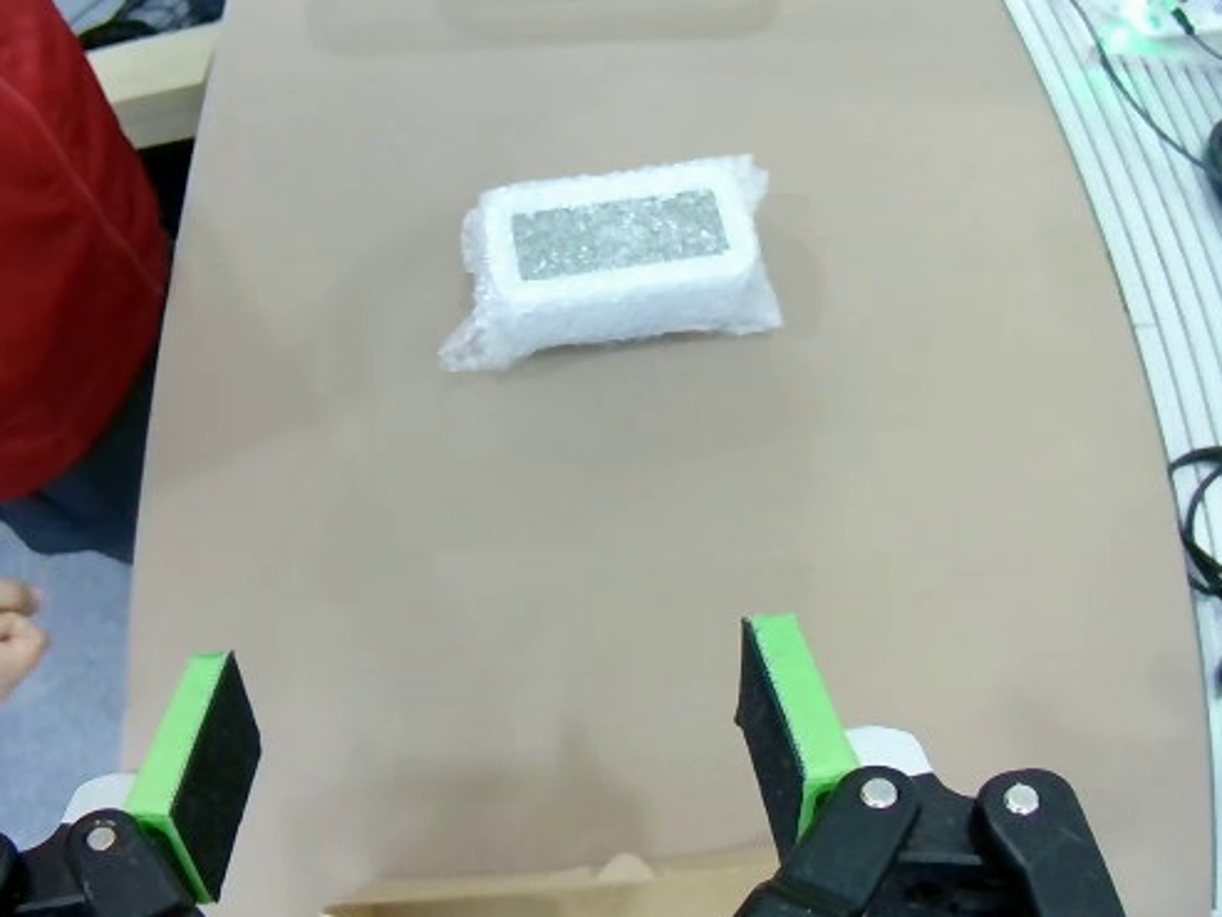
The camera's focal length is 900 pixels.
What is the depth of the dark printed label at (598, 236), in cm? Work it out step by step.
Real size ≈ 10.8 cm
Edge pixels: (517, 248), (721, 219)
Size in pixels = √((721 - 517)² + (248 - 219)²) = 206 px
Distance from the camera = focal length · real size / size in pixels = 900 · 10.8 / 206 = 47.2 cm
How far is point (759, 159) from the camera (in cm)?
52.5
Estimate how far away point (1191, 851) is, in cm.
34.0
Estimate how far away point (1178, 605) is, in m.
0.394
